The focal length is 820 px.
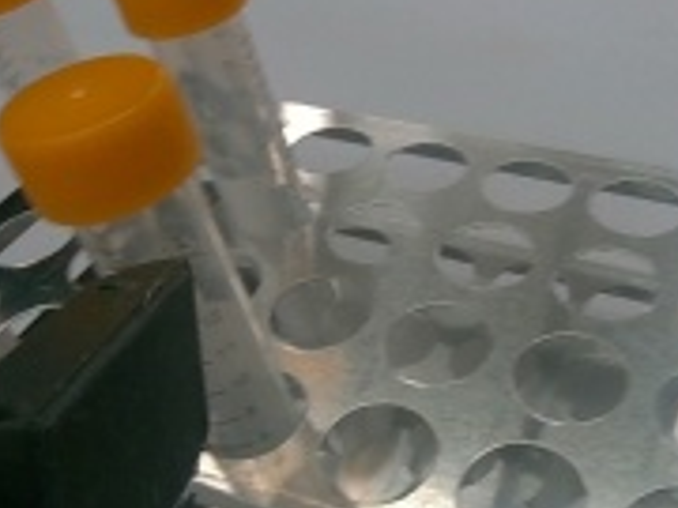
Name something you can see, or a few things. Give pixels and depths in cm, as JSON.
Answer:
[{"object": "tubes", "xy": [99, 144], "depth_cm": 9.5}]

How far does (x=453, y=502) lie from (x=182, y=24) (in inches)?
3.42

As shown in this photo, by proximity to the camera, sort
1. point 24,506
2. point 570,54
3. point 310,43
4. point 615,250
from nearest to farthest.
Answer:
point 24,506, point 615,250, point 570,54, point 310,43

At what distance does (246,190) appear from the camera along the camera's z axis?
0.528 ft

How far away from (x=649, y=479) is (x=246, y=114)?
9.3 cm

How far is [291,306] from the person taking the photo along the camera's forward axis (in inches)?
6.04

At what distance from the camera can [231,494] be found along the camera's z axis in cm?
12.4

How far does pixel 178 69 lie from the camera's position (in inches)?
5.71

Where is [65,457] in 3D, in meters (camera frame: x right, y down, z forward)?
(-0.022, 0.017, 0.069)

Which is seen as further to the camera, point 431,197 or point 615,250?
point 431,197

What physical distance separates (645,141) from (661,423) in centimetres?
20.0

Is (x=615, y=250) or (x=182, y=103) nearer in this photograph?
(x=182, y=103)

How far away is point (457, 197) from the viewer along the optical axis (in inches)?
6.63

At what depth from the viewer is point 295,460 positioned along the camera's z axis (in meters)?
0.13

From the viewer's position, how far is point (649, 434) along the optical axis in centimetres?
11.8

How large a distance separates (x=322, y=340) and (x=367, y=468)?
2.8 centimetres

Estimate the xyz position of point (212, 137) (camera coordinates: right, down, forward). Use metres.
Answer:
(-0.022, -0.021, 0.154)

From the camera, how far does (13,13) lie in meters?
0.16
